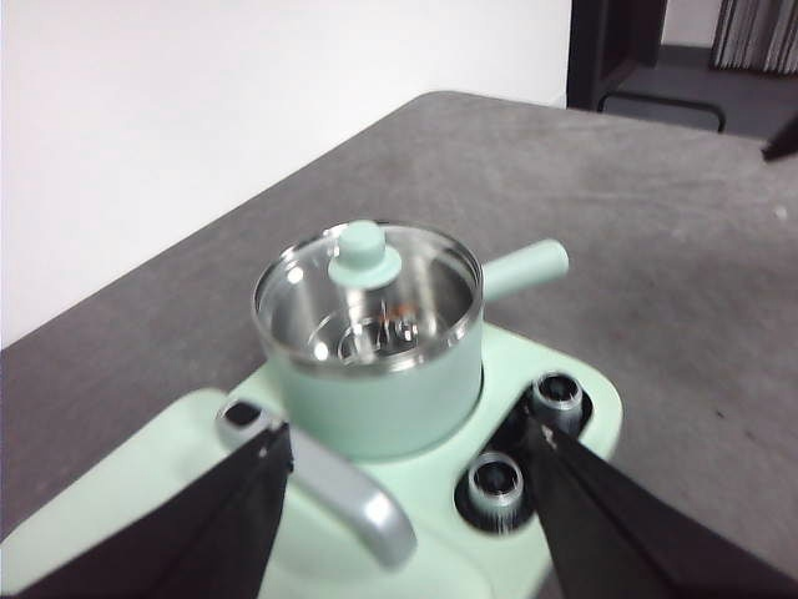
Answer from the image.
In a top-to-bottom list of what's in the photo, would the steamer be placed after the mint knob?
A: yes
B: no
A

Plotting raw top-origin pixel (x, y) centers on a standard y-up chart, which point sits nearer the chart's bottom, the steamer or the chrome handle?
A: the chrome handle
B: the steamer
B

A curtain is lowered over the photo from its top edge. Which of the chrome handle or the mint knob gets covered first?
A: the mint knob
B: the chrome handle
A

